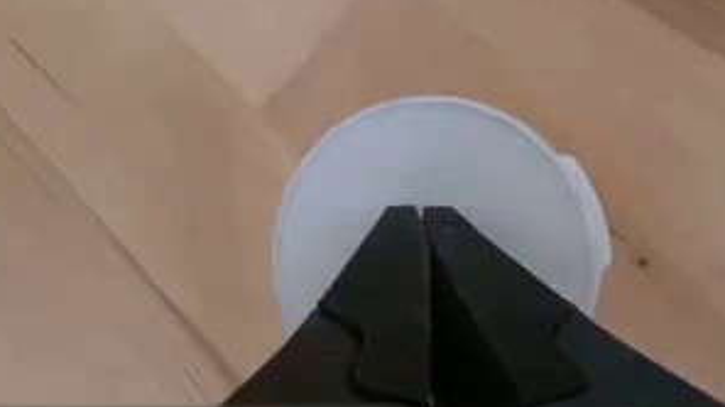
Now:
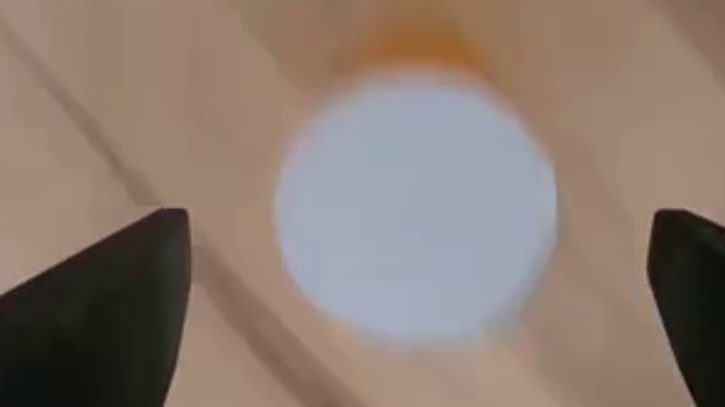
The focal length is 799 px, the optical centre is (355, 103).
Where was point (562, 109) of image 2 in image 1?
[705, 213]
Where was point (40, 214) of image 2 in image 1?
out of view
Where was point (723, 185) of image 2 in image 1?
out of view
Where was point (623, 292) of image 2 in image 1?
out of view
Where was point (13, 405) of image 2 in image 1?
on the gripper
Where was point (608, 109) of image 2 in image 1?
out of view
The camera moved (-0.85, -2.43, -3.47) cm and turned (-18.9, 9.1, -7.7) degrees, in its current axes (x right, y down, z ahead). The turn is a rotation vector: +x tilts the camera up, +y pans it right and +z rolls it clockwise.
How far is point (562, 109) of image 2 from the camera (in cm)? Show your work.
Same point in image 1: (705, 213)
Lens distortion: small
Without the rotation = (705, 213) rotated by (18.9, -9.1, 7.7) degrees = (563, -16)
Parallax in y = -16 - 109 = -125 px
Pixels from centre = -16 - 103 = -119 px
Depth = (focal length * move down - pixels from centre * move ahead) / parallax = (799 * (-2.43) - (-119) * (-3.47)) / (-125) = (-1941.57 - 412.93) / (-125) = -2354.5 / (-125) = 18.8 cm
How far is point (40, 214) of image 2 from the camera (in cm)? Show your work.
Same point in image 1: out of view, so can't triangulate
Depth by eye: about 20.7 cm
